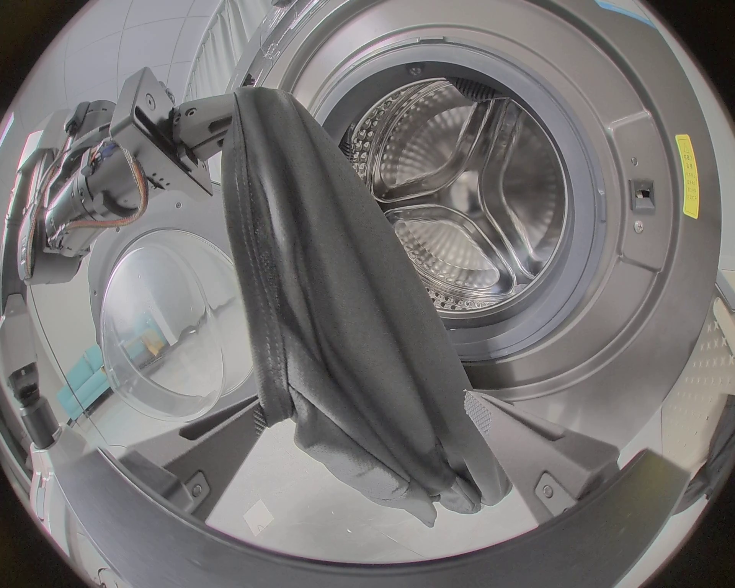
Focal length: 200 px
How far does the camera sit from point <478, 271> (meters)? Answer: 0.452 m.
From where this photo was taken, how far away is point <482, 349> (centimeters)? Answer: 19.2 cm.
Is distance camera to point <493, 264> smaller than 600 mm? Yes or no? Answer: Yes.
